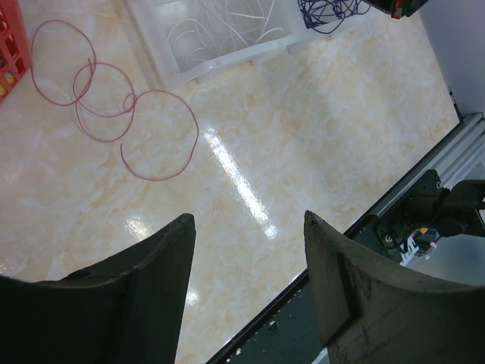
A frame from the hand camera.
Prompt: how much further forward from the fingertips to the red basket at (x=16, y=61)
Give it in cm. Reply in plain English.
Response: The fingertips would draw level with the red basket at (x=16, y=61) after a forward move of 18.1 cm.

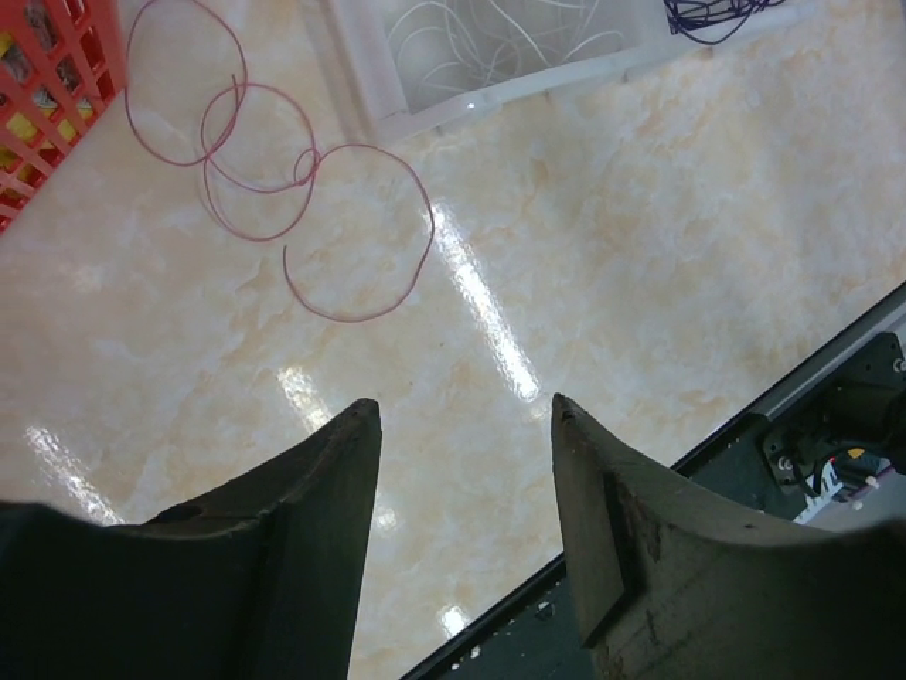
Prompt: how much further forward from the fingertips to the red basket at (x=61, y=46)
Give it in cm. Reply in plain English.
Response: The fingertips would draw level with the red basket at (x=61, y=46) after a forward move of 13.8 cm.

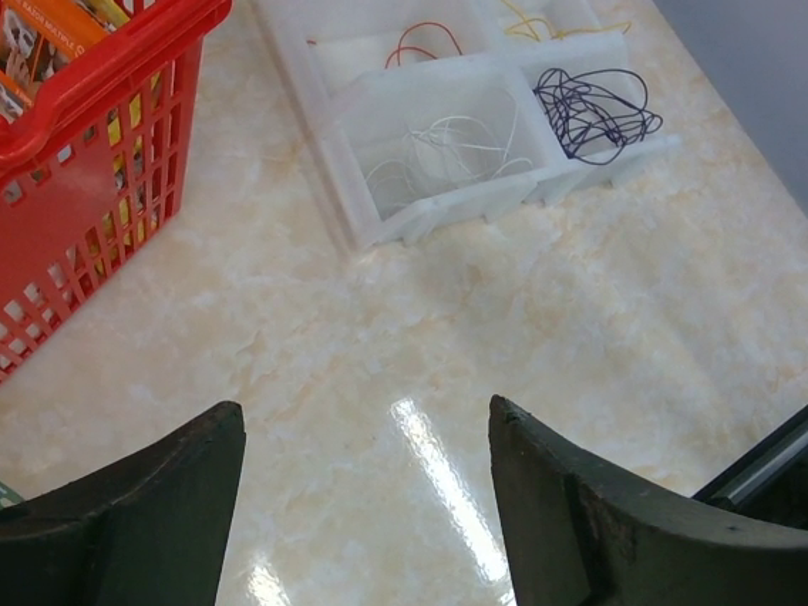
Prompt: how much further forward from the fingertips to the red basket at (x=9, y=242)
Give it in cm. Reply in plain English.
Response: The fingertips would draw level with the red basket at (x=9, y=242) after a forward move of 13.2 cm.

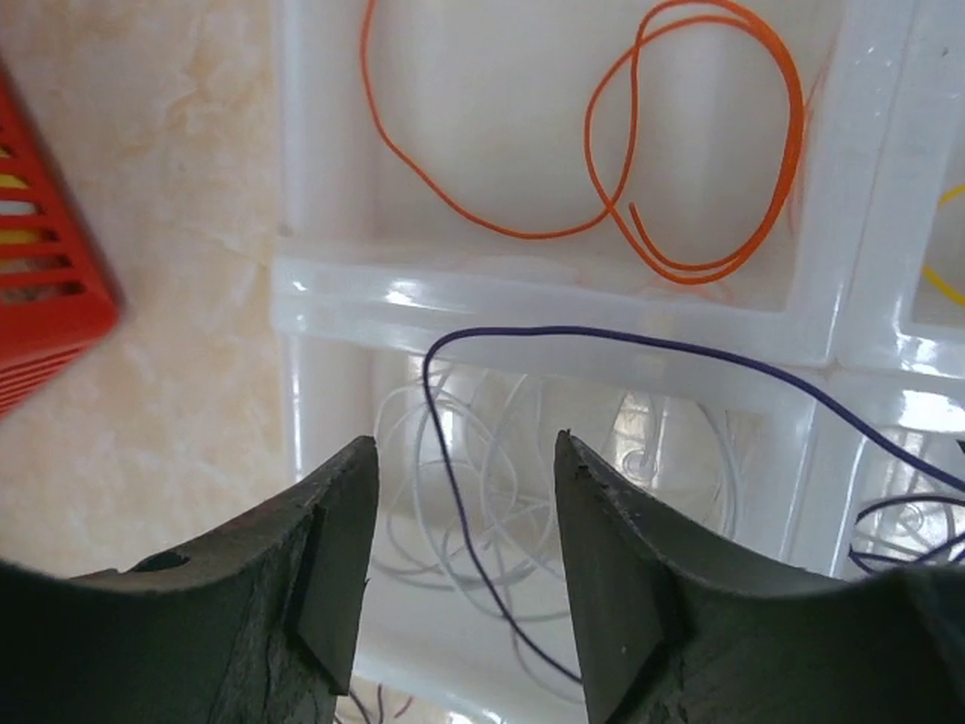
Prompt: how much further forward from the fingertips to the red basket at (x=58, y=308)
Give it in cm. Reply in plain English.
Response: The fingertips would draw level with the red basket at (x=58, y=308) after a forward move of 11.4 cm.

